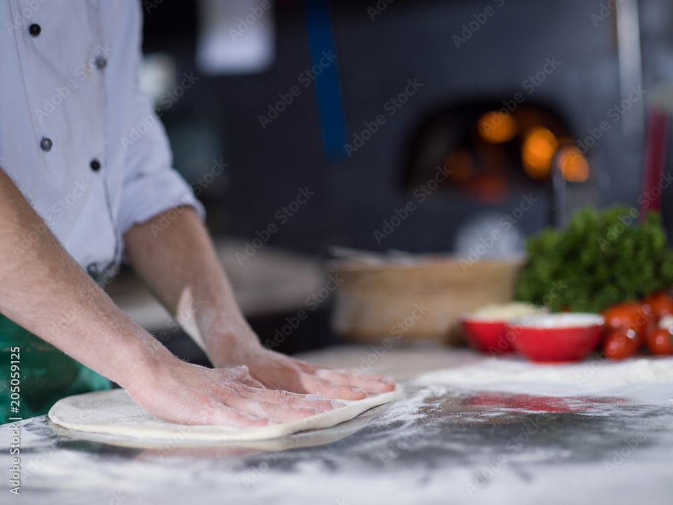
Q: Quick one: the red bowl at [557, 336] or the round dough disc at [154, 427], which is bigger?
A: round dough disc
Q: Can you measure the round dough disc at [154, 427] to the oven opening at [494, 150] in cm? Roughly is fine. Just the number.
A: 267
Q: How long is the oven opening at [494, 150] physically in cm? Roughly is fine. Just the number.
A: 58
Q: Estimate how far from the lens the oven opening at [494, 150] is. Answer in cm. Roughly is fine. Just the number.
A: 340
Q: So how far away from us is the red bowl at [557, 336] in this picture in cm? Roughly is fine. Just the number.
A: 116
